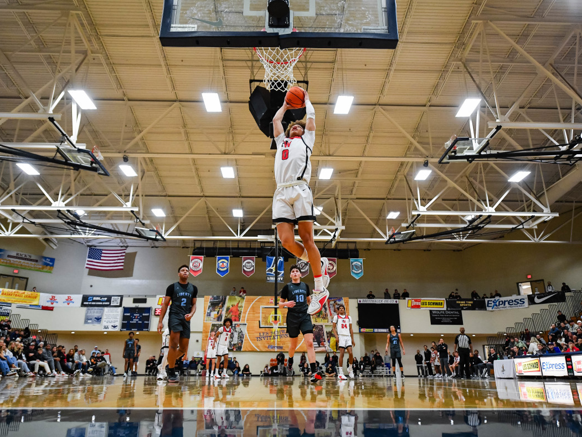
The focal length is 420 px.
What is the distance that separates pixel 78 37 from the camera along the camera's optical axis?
11784 millimetres

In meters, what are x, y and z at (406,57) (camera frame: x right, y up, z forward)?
(3.44, 4.78, 12.41)

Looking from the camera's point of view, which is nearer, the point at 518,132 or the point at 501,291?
the point at 518,132

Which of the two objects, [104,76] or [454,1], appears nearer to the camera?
[454,1]

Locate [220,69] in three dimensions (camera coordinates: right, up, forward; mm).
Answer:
(-2150, 4557, 12672)

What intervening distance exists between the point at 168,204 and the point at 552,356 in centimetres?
1804

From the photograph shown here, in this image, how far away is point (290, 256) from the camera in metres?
23.1

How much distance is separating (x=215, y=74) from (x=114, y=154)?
442 centimetres

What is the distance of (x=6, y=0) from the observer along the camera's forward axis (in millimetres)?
10533

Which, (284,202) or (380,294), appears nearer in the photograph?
(284,202)

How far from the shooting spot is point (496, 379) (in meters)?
13.1

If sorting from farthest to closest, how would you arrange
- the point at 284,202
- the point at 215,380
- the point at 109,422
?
the point at 215,380
the point at 284,202
the point at 109,422

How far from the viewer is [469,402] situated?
3.30 metres

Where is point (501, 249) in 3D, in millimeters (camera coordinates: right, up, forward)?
(13185, -1920, 26208)

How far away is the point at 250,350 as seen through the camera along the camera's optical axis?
75.8 ft

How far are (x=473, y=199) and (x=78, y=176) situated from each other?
16.7 meters

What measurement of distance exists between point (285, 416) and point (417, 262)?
28225mm

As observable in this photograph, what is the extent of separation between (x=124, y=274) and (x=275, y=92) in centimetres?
2399

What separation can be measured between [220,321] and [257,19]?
2077cm

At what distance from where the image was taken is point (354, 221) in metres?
25.2

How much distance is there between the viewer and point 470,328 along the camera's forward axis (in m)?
24.8

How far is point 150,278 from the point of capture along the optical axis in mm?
27581

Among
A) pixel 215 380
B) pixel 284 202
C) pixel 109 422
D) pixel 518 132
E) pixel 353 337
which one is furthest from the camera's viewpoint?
pixel 353 337
